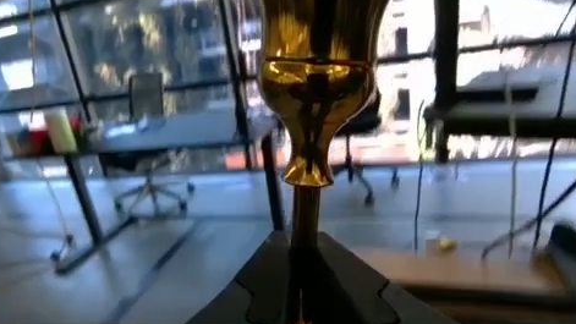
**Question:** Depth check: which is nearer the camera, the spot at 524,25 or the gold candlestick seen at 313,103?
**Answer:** gold candlestick seen at 313,103

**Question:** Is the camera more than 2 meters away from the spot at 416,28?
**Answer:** Yes.

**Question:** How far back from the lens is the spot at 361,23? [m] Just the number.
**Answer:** 0.08

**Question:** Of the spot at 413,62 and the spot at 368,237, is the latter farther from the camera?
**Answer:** No.

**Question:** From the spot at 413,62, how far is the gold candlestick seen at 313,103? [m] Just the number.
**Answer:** 3.10

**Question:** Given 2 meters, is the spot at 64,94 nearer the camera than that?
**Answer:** No.

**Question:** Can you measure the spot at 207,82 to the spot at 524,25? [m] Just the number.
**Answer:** 2.36

